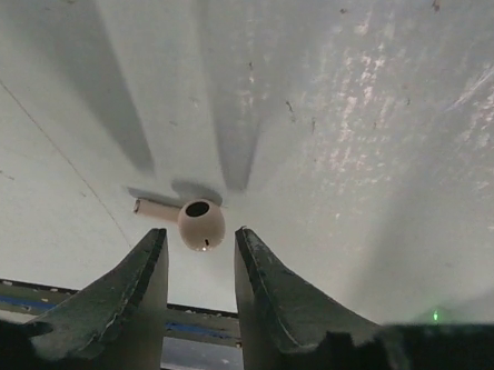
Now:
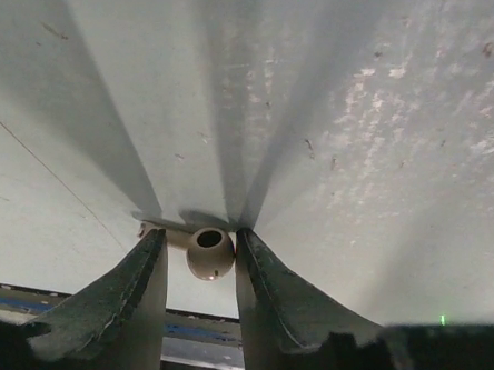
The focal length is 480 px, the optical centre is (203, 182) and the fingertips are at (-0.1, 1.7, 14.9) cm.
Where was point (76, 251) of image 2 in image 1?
[76, 236]
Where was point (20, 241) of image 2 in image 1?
[23, 227]
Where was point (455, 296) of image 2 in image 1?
[439, 275]
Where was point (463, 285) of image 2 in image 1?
[445, 261]
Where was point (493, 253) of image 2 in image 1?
[469, 223]
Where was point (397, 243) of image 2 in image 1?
[379, 215]
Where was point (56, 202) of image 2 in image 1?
[58, 179]
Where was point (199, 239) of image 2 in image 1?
[187, 209]
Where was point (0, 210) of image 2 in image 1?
[5, 191]
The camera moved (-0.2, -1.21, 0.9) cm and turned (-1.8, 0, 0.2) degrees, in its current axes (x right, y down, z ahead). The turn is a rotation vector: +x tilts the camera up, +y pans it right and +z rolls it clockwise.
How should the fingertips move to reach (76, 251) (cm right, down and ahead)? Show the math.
In image 1: (76, 236)
Lens distortion: small
Without the rotation = (76, 236) rotated by (1.8, 0, -0.2) degrees = (77, 221)
Shift in y = 221 - 251 = -30 px
Pixels from centre = 221 - 182 = 39 px
Depth = (focal length · move down - pixels from centre · move ahead) / shift = (480 · (-1.21) - 39 · 0.9) / (-30) = (-580.8 - 35.1) / (-30) = -615.9 / (-30) = 20.5 cm
Right of the camera = (x - centre x) · depth / focal length = (76 - 203) · 20.5 / 480 = -5.4 cm
Down from the camera = (y - centre y) · depth / focal length = (251 - 182) · 20.5 / 480 = 2.9 cm
Offset = (right, down, depth) - fingertips = (-5.4, 2.9, 20.5) - (-0.1, 1.7, 14.9) = (-5.3, 1.2, 5.6) cm
Between the fingers? no
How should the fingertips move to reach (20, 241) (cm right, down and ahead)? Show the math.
In image 1: (23, 227)
Lens distortion: small
Without the rotation = (23, 227) rotated by (1.8, 0, -0.2) degrees = (24, 212)
Shift in y = 212 - 241 = -29 px
Pixels from centre = 212 - 182 = 30 px
Depth = (focal length · move down - pixels from centre · move ahead) / shift = (480 · (-1.21) - 30 · 0.9) / (-29) = (-580.8 - 27) / (-29) = -607.8 / (-29) = 21.0 cm
Right of the camera = (x - centre x) · depth / focal length = (20 - 203) · 21.0 / 480 = -8.0 cm
Down from the camera = (y - centre y) · depth / focal length = (241 - 182) · 21.0 / 480 = 2.6 cm
Offset = (right, down, depth) - fingertips = (-8.0, 2.6, 21.0) - (-0.1, 1.7, 14.9) = (-7.9, 0.9, 6.1) cm
Between the fingers? no
